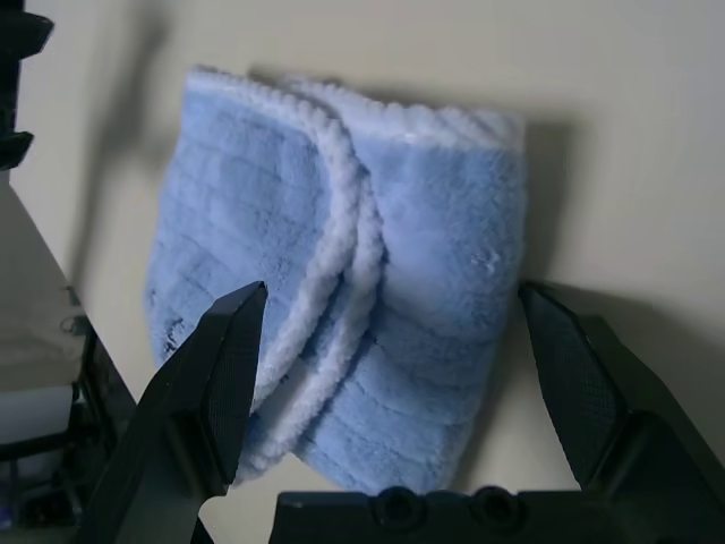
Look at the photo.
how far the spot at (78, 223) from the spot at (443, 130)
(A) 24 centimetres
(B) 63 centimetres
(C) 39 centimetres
C
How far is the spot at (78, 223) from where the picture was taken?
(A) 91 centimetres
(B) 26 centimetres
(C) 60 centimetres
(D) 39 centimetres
D
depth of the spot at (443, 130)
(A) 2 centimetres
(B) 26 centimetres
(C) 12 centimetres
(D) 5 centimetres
C
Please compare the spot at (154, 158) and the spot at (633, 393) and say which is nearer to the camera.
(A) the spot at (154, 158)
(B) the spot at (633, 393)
B
